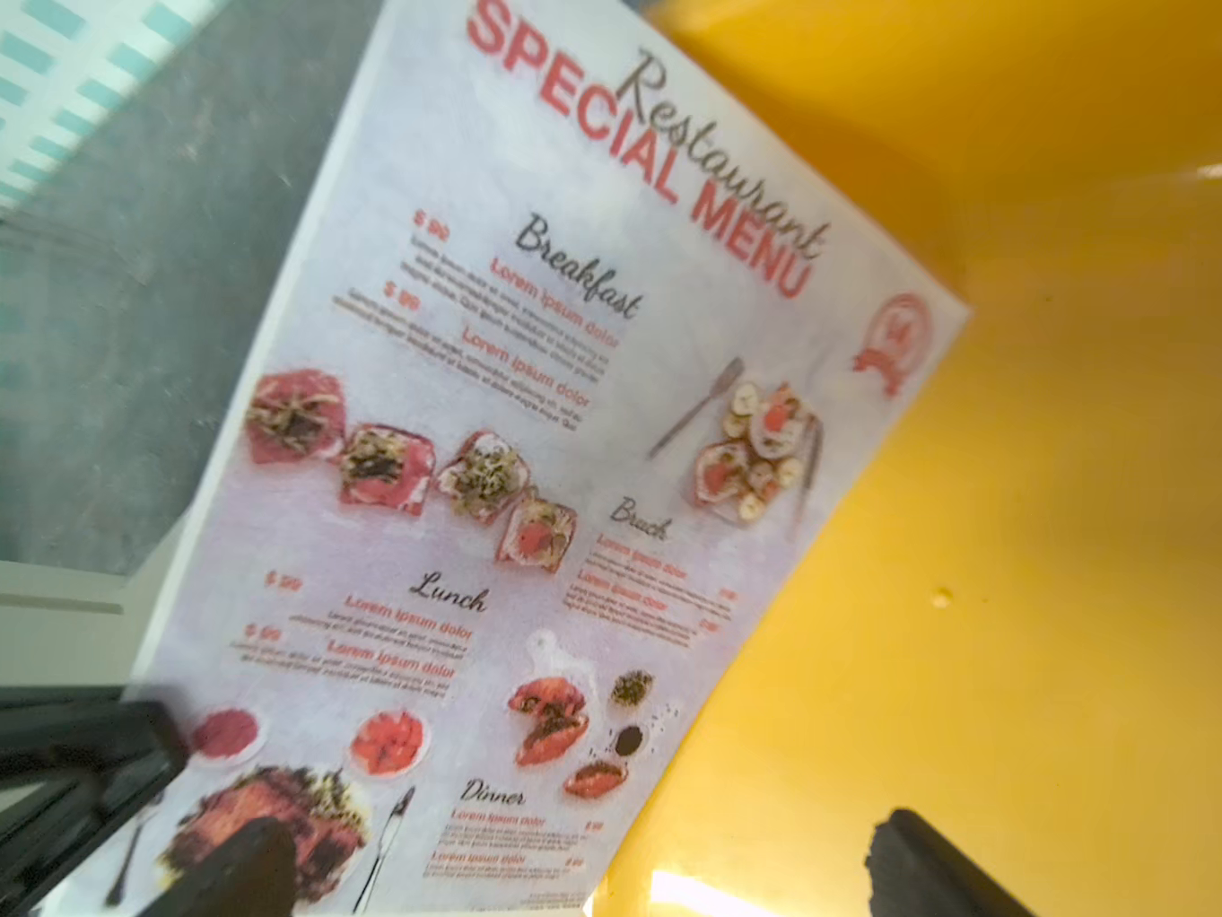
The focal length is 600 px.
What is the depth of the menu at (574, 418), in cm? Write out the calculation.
True size ~ 20.3 cm
Opposite edges: (382, 916), (707, 77)
Size in pixels = sqrt((707 - 382)**2 + (916 - 77)**2) = 900 px
Distance from the camera = focal length * true size / size in pixels = 600 * 20.3 / 900 = 13.5 cm
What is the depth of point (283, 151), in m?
0.331
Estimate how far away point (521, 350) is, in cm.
12.9
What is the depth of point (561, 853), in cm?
18.7
